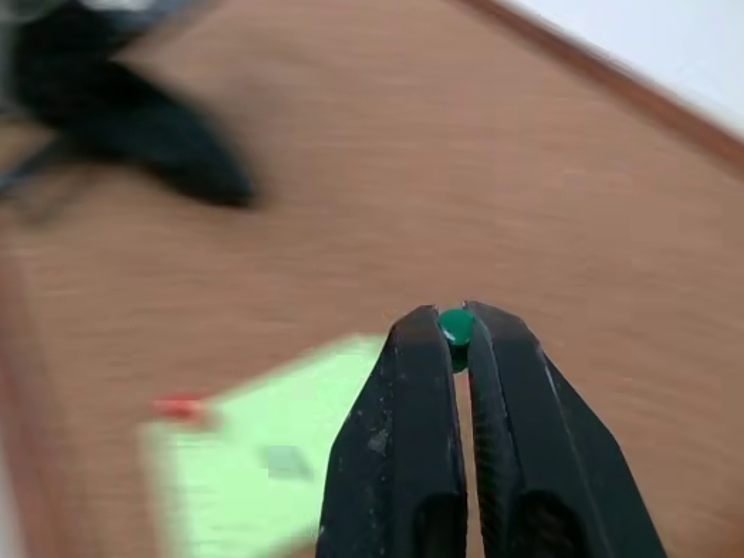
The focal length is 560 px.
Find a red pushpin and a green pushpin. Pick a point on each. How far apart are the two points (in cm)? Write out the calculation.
Red pushpin: pixel (185, 409), depth ≈ 17.2 cm
Green pushpin: pixel (456, 321), depth ≈ 9.2 cm
Gap in the image plane ≈ 8.3 cm
Depth gap = 17.2 − 9.2 = 8.0 cm
Total distance = √(gap in the image plane² + depth gap²) = √(8.3² + 8.0²) = 11.5 cm
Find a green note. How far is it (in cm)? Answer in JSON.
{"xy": [239, 484], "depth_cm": 15.9}
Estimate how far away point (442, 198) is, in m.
0.22
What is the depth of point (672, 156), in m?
0.23
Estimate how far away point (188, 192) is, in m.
0.23
